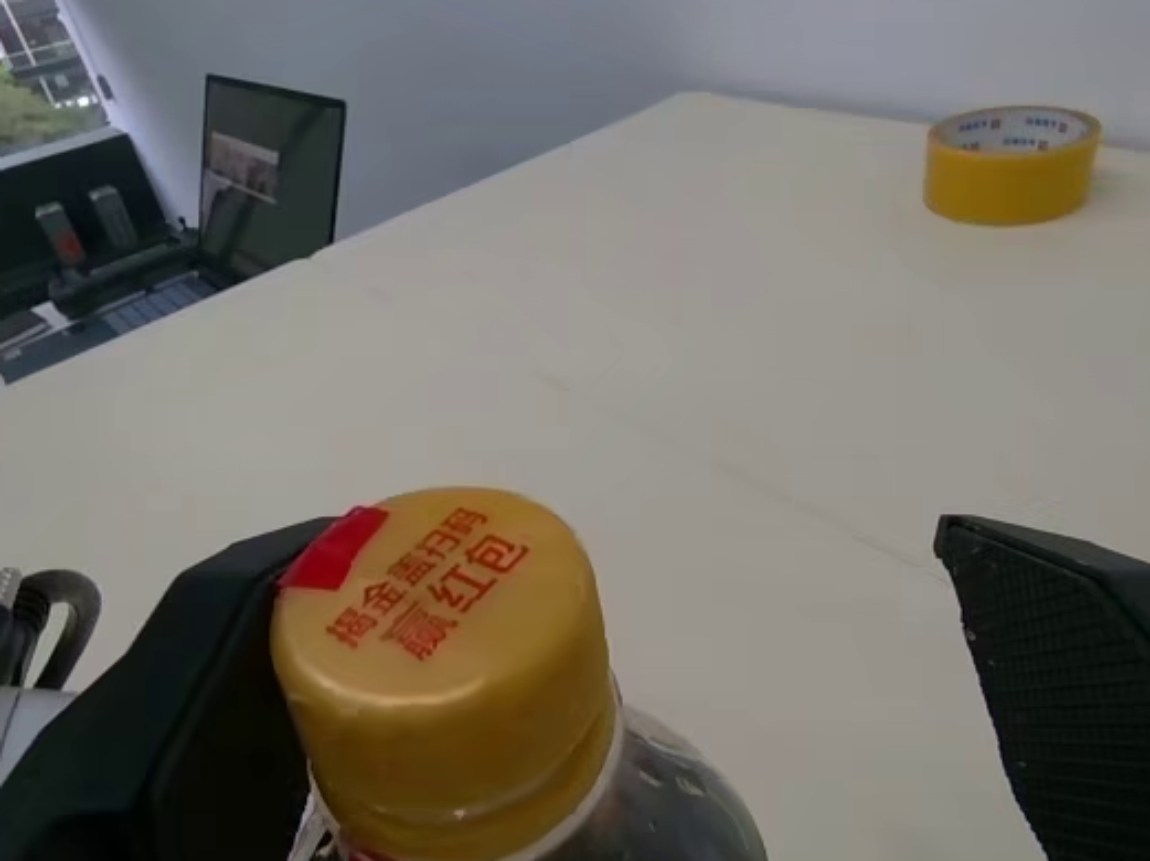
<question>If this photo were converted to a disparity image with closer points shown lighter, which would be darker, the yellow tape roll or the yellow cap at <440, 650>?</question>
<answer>The yellow tape roll</answer>
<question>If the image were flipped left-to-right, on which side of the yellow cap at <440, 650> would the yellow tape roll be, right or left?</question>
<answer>Left</answer>
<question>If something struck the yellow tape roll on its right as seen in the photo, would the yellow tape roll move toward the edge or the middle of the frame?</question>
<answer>The middle</answer>
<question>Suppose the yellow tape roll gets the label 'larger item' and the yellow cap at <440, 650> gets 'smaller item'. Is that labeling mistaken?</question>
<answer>No</answer>
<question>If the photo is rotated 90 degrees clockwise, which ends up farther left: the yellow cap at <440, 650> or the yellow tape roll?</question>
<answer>The yellow cap</answer>
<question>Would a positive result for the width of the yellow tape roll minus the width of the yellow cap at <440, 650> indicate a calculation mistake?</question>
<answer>No</answer>
